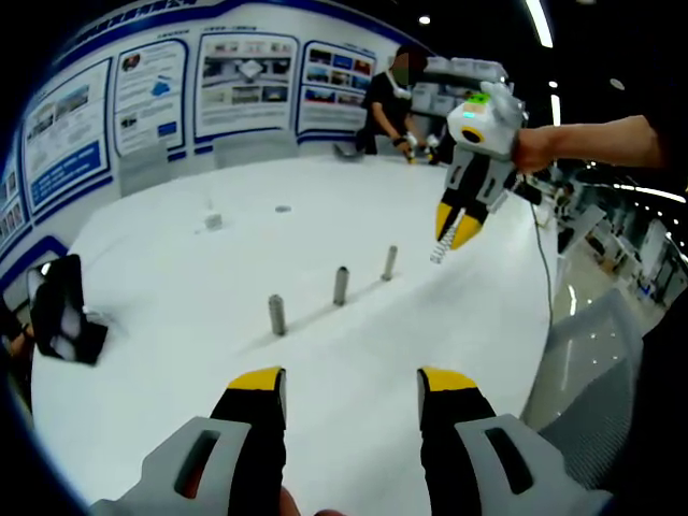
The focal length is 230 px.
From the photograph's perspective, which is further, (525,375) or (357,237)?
(357,237)

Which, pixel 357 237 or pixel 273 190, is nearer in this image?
pixel 357 237

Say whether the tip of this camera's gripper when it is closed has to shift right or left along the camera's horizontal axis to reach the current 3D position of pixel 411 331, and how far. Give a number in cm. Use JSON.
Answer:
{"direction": "right", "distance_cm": 7.8}

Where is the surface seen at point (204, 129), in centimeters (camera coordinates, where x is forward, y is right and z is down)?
(142.4, -122.5, -114.6)

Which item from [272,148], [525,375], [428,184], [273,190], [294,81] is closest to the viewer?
[525,375]

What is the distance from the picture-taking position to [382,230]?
490mm

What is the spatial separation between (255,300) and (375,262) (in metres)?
0.206

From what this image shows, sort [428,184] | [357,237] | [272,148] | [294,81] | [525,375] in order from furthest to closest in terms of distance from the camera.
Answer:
[294,81] → [272,148] → [428,184] → [357,237] → [525,375]

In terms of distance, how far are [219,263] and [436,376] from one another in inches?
14.11

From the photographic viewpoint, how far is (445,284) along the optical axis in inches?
14.21

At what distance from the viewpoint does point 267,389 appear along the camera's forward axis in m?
0.077

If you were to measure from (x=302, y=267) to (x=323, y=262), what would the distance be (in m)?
0.035

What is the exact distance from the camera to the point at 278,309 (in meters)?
0.223

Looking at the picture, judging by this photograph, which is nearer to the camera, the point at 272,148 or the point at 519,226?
the point at 519,226

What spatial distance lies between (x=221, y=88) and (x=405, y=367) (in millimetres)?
2227

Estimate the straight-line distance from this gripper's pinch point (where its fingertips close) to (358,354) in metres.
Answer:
0.134

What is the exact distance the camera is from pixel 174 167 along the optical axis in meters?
1.429

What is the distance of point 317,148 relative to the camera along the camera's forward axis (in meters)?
2.278

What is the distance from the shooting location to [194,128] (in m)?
1.353

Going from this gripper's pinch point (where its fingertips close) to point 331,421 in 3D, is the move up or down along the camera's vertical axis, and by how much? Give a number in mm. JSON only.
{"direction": "down", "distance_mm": 90}

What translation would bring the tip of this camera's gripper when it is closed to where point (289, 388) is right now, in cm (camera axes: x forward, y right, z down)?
(8.3, -6.1, 6.7)

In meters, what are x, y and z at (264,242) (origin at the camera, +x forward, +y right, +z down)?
(0.402, -0.153, -0.038)

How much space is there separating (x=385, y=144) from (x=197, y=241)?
1.408m

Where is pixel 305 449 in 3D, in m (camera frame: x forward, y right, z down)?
(0.149, -0.037, 0.165)

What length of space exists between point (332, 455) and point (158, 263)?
40.7 cm

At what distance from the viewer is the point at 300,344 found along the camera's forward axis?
245mm

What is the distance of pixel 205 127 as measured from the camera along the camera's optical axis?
4.660ft
